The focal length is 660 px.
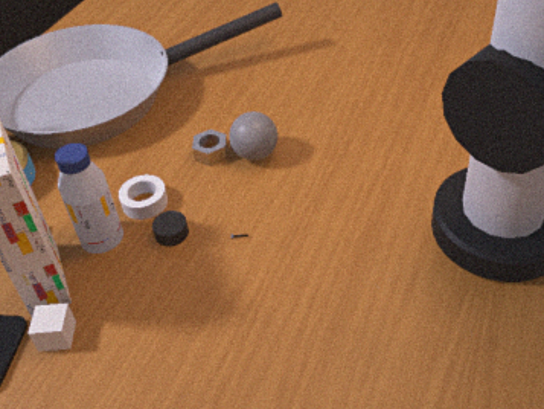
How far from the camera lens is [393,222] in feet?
2.285

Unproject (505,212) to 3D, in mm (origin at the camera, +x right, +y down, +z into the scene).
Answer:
(216, 8, 603)

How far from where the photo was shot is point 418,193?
72.3 cm

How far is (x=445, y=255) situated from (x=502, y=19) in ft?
0.848

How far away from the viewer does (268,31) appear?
0.977m

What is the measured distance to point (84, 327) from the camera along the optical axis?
2.089 feet

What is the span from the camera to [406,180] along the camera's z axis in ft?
2.419

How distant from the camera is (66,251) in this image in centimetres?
70.4

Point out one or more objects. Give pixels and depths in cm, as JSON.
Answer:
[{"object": "cap", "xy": [169, 228], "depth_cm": 69.2}, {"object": "ball", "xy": [253, 136], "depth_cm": 73.9}]

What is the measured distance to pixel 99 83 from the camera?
35.65 inches

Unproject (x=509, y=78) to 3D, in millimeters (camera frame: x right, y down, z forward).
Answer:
(181, -95, 487)

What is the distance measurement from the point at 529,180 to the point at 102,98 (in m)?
0.561

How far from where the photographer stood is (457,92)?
0.534m
